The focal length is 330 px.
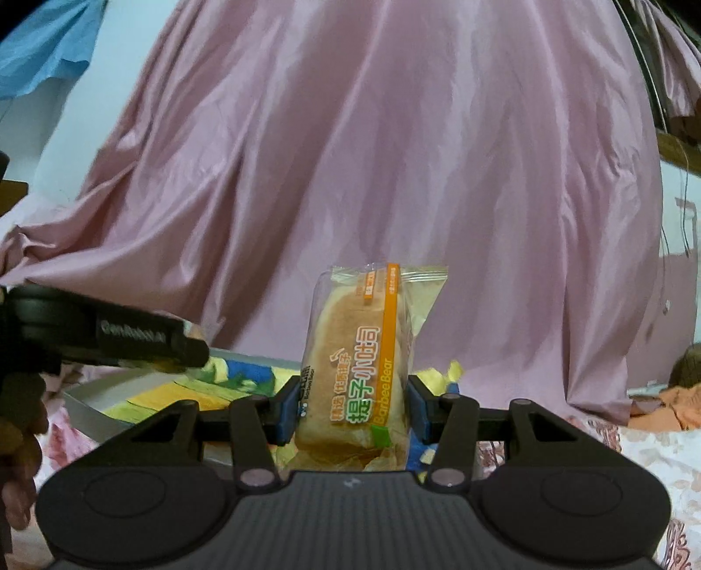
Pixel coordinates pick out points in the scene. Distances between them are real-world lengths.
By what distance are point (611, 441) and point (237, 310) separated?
0.564m

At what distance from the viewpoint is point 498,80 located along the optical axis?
382 millimetres

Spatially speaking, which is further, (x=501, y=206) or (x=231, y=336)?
(x=231, y=336)

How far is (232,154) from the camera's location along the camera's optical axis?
0.419 meters

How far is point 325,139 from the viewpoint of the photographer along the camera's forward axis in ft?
1.688

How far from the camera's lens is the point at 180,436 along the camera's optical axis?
66mm

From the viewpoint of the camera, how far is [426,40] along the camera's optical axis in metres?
0.405

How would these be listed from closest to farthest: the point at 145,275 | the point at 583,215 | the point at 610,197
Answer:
1. the point at 145,275
2. the point at 610,197
3. the point at 583,215

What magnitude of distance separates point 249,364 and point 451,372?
0.869 feet

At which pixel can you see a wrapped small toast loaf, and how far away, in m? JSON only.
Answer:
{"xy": [362, 364], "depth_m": 0.128}

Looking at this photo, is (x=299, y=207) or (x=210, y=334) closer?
(x=210, y=334)

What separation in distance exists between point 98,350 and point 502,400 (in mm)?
526

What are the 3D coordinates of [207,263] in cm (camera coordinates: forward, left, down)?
(43.1, 21.1, -5.9)

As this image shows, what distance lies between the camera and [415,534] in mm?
39

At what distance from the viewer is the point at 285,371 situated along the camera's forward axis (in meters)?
0.417

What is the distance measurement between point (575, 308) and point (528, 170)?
0.246 m

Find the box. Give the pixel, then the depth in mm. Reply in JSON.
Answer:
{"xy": [110, 402], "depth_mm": 262}

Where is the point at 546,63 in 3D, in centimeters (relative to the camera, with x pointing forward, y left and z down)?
(43.4, -39.4, -49.0)

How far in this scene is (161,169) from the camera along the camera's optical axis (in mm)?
449
